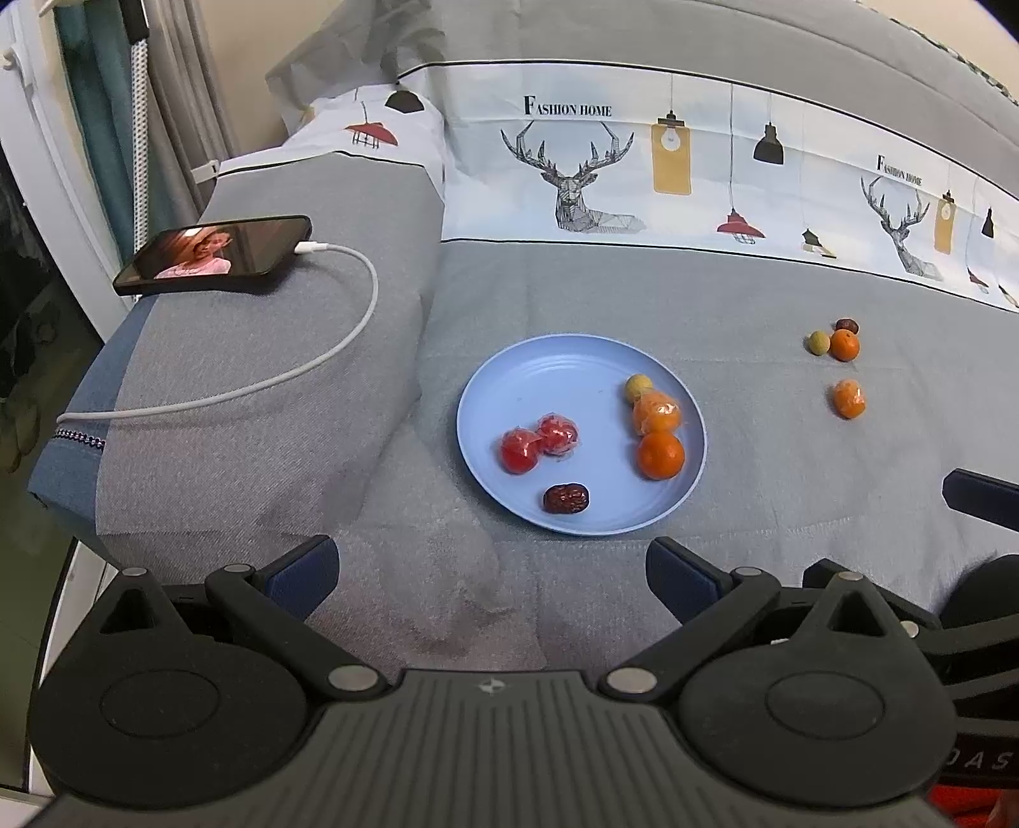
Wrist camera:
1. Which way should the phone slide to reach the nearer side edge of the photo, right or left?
left
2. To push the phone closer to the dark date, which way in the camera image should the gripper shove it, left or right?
right
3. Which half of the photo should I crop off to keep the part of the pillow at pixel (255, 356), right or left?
right
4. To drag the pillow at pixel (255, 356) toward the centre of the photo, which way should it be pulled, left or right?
right
